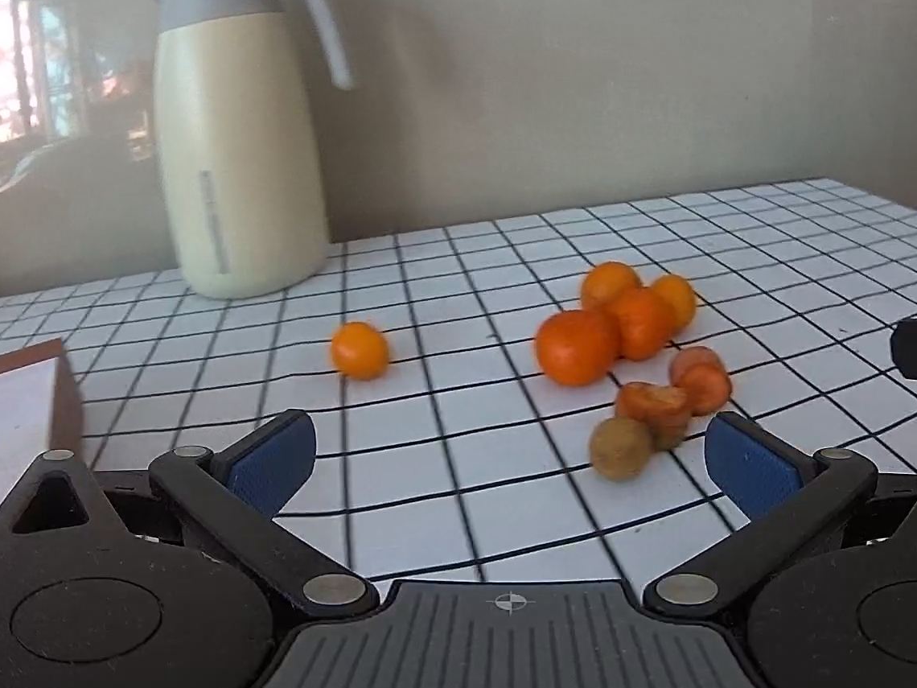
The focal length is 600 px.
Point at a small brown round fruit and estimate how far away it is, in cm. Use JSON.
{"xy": [621, 446], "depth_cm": 23.0}
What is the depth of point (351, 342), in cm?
31.7
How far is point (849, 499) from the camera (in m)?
0.08
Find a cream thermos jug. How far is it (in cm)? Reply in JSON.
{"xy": [232, 109], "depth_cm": 39.4}
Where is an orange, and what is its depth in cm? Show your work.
Location: (576, 345)
Edges: (534, 348), (618, 348)
Span in pixels = 618 − 534 = 84 px
Physical span ≈ 4.3 cm
Distance from the camera = focal length × physical span ÷ span in pixels = 600 × 4.3 ÷ 84 = 30.7 cm
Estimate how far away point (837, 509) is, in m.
0.07
